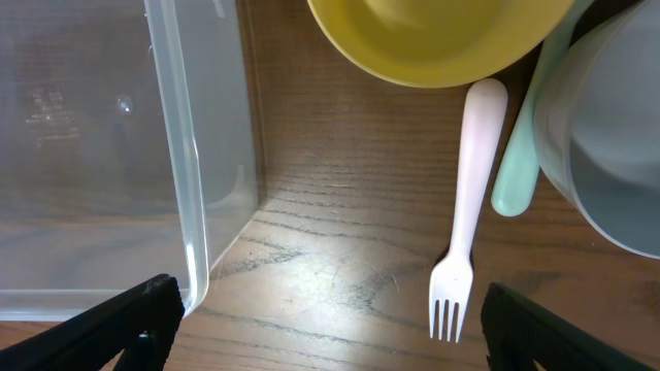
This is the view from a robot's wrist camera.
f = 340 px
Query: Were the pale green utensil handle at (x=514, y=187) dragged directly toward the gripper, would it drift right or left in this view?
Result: left
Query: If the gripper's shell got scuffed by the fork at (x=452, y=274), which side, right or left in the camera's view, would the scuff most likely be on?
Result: right
